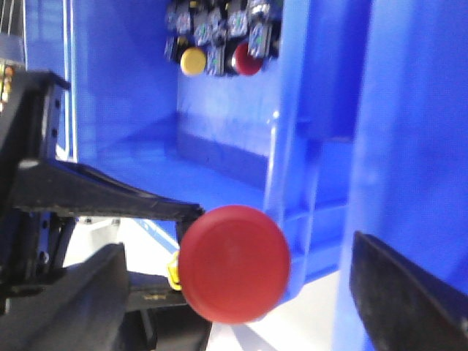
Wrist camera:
What depth direction, closer to the camera or farther from it, takes the yellow button at column 194, row 58 to the red button at column 235, row 259?
=> closer
Relative to the gripper, is the yellow button at column 194, row 58 positioned on the left or the right in this image?
=> left
The yellow button at column 194, row 58 doesn't move. Which direction in the frame, up or down, does the red button at column 235, row 259 have to travel to reach it?
=> up
